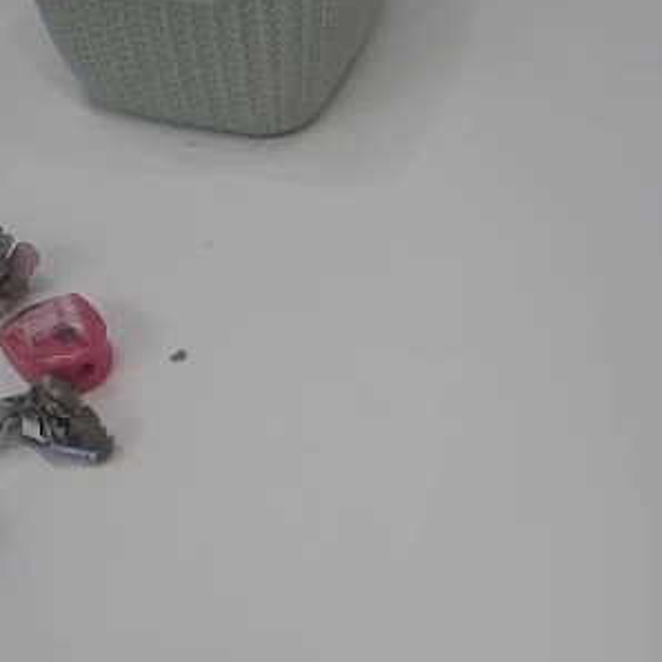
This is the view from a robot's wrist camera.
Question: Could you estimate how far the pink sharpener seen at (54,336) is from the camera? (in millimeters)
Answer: 427

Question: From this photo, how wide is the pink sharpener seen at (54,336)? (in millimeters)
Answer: 38

